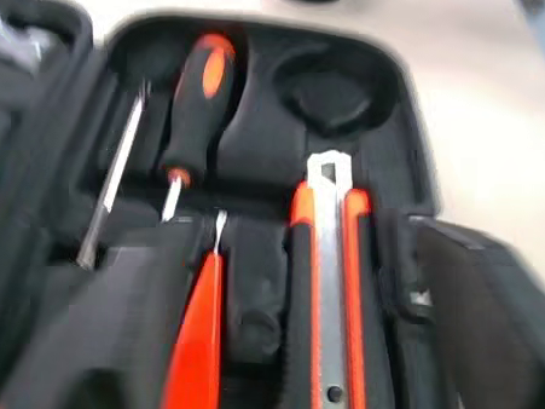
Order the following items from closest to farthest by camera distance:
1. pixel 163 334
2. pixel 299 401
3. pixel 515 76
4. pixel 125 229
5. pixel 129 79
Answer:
pixel 163 334 → pixel 299 401 → pixel 125 229 → pixel 129 79 → pixel 515 76

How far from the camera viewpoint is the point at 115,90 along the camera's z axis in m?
0.21

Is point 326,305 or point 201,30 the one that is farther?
point 201,30

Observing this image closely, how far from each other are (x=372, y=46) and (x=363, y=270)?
0.391ft

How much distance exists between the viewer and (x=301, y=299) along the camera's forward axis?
16.1 cm

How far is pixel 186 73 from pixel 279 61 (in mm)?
45

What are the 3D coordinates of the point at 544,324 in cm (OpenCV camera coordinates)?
(3.9, 1.7, 6.9)

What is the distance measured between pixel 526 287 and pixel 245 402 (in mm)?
103

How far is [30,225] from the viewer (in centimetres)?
16.2

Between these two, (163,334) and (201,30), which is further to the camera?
(201,30)

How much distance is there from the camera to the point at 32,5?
23.5 cm

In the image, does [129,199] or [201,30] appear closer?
[129,199]

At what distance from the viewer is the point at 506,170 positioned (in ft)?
0.78

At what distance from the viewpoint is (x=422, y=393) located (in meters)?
0.15

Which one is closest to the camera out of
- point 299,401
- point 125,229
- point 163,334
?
point 163,334

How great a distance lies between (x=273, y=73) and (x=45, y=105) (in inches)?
3.99

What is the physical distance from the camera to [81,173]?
182 millimetres

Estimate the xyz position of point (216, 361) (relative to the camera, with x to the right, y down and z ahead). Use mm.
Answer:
(-16, 47, 141)

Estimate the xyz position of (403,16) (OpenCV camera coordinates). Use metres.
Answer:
(0.083, -0.120, 0.305)

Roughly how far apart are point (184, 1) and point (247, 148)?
0.14 metres

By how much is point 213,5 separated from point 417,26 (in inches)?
5.02

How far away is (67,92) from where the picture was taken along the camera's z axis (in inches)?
7.85

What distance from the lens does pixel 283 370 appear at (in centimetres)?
15.1
